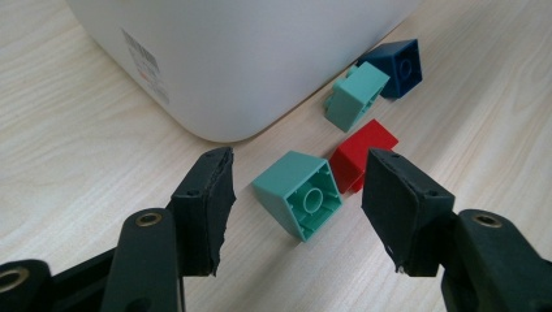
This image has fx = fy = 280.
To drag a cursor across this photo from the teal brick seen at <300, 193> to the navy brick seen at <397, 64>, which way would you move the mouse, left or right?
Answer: right
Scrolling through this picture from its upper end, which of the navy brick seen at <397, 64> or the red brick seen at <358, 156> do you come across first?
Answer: the navy brick
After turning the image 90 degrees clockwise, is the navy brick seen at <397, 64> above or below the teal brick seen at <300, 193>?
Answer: below
